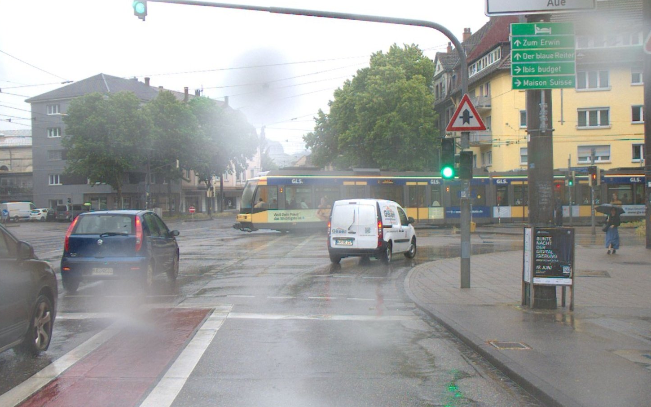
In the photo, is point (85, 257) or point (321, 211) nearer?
point (85, 257)

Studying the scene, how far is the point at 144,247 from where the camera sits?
42.7 ft

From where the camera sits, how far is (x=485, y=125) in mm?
14785

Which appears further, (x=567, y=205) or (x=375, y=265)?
(x=567, y=205)

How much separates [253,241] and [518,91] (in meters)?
28.0

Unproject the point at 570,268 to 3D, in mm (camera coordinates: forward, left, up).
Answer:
(11595, -3908, -988)

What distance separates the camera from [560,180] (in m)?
11.6

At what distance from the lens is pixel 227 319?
1008 centimetres

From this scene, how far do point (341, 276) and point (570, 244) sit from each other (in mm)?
9407

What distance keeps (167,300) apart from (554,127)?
7113 mm

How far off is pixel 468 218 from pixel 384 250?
84.1 ft

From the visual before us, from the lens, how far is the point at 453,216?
145ft

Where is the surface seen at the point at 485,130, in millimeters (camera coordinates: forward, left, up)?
(14840, -3258, 1416)

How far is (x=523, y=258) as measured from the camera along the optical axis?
462 inches

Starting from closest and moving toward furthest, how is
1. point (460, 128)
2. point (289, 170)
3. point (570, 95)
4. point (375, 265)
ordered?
point (570, 95)
point (460, 128)
point (375, 265)
point (289, 170)

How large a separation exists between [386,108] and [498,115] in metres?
51.8

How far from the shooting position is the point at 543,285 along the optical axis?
11.7 metres

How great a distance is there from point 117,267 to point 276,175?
87.4 ft

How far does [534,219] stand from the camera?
11736 millimetres

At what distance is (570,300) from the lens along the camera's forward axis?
11.8m

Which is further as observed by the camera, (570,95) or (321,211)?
(321,211)

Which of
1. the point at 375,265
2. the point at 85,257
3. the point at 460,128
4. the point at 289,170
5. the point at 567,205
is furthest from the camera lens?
the point at 567,205

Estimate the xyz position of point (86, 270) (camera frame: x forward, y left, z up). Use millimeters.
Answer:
(12666, 4189, -1121)
